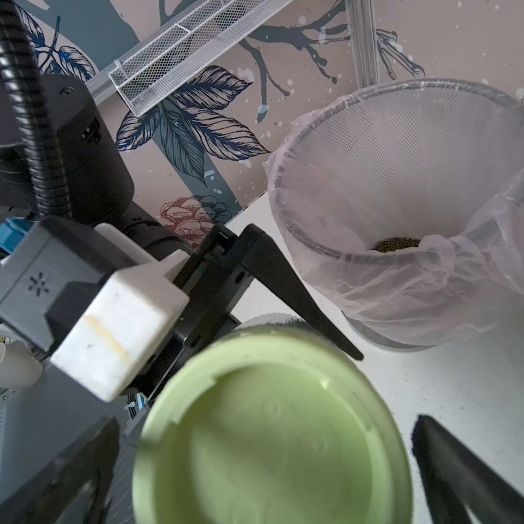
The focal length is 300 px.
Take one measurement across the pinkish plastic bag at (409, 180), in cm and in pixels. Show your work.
Real size ≈ 27.5 cm
Endpoints: (387, 83), (446, 341)
Apparent size = √((446 - 387)² + (341 - 83)²) = 265 px
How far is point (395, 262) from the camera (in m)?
0.231
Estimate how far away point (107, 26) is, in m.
0.505
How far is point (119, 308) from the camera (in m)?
0.084
